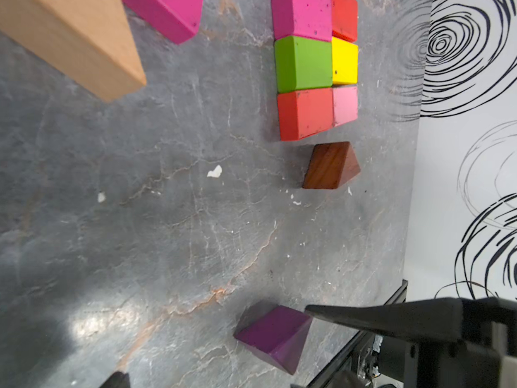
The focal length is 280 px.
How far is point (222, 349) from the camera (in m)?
0.17
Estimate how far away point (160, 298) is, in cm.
13.3
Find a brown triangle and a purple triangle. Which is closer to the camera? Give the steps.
Brown triangle: pixel (329, 165), depth ≈ 22.4 cm
Purple triangle: pixel (274, 336), depth ≈ 17.9 cm
Comparison: 17.9 < 22.4
Closer: purple triangle
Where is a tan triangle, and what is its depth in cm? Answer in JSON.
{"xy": [58, 22], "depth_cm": 7.0}
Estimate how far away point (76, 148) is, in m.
0.10
